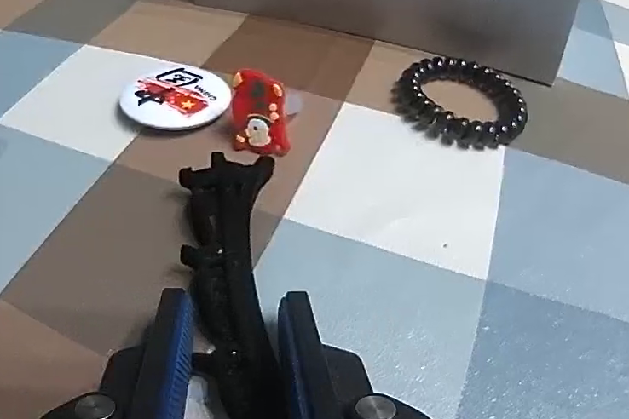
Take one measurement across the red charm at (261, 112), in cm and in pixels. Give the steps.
Actual span ≈ 2.0 cm
Edges: (230, 114), (287, 111)
Span in pixels = √((287 - 230)² + (114 - 111)²) = 57 px
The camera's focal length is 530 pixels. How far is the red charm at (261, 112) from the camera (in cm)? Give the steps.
Distance = focal length × actual span / span in pixels = 530 × 2.0 / 57 = 18.6 cm
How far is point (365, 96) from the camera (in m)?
0.201
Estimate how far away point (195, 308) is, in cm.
13.4
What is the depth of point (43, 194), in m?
0.172
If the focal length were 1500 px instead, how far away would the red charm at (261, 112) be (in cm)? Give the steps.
Distance = focal length × actual span / span in pixels = 1500 × 2.0 / 57 = 52.6 cm
